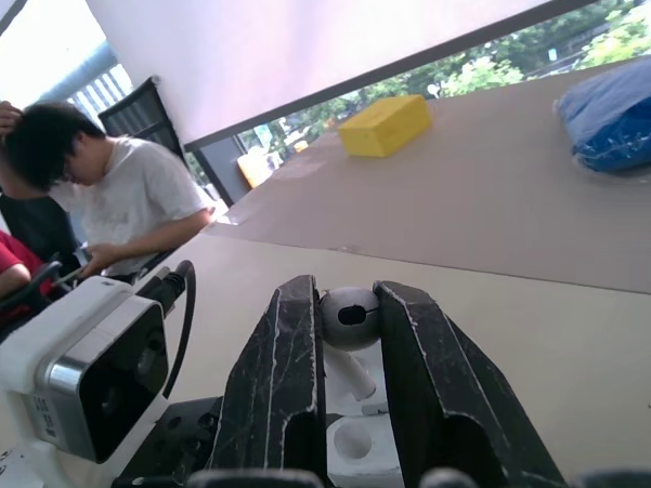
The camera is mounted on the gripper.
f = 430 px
farther from viewpoint the earbud near (350, 317) vs the spot at (128, 258):
The spot at (128, 258)
the spot at (278, 99) / the earbud near (350, 317) distance:
104.4 centimeters
distance the spot at (128, 258) to the spot at (51, 328):
110.1 centimeters
the spot at (503, 264)–the spot at (148, 169) distance:
99.9 centimeters
